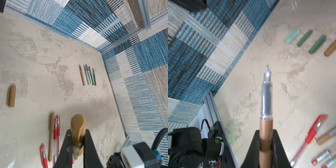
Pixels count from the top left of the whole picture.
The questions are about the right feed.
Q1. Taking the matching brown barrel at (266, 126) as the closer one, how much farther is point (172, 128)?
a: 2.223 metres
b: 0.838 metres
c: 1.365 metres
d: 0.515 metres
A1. d: 0.515 metres

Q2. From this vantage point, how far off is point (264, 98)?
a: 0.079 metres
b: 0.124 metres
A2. a: 0.079 metres

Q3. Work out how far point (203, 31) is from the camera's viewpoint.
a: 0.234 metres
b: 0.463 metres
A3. b: 0.463 metres

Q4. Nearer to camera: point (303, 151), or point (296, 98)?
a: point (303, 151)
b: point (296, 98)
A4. a: point (303, 151)

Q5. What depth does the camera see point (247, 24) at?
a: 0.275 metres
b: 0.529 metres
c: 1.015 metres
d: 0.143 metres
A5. b: 0.529 metres

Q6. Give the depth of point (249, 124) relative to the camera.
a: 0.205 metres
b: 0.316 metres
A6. b: 0.316 metres

